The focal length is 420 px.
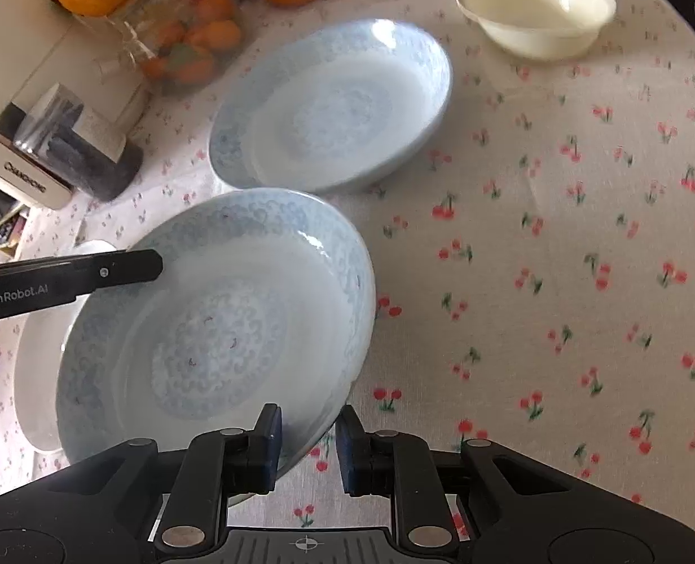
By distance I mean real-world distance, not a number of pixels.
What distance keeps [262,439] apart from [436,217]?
0.157m

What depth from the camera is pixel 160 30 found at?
322 millimetres

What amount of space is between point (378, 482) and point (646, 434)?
0.427ft

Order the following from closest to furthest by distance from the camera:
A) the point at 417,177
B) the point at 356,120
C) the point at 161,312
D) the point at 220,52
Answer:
1. the point at 161,312
2. the point at 417,177
3. the point at 356,120
4. the point at 220,52

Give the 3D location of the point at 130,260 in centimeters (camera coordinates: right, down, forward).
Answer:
(-9.9, -1.1, 17.5)

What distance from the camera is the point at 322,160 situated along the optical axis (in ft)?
0.855

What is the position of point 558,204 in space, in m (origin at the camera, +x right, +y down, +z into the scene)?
(0.108, -0.041, 0.193)

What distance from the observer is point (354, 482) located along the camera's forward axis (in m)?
0.086

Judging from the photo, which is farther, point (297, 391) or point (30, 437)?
point (30, 437)

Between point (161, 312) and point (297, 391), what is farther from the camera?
point (161, 312)

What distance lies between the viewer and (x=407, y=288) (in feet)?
0.672

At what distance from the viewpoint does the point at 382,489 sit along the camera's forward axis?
0.086 m

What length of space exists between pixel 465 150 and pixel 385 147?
4.7cm

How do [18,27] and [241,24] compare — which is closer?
[18,27]

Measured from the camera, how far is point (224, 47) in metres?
0.356

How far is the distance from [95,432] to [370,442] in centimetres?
13.2

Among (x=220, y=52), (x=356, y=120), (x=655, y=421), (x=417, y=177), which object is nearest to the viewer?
(x=655, y=421)

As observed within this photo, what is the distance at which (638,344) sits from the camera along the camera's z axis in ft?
0.498

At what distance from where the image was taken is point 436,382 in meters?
0.180

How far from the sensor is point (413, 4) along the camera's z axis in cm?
31.1

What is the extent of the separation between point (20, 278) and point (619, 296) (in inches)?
10.50

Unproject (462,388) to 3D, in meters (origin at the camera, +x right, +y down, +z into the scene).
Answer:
(0.051, 0.045, 0.174)

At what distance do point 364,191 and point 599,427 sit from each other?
17.4 cm
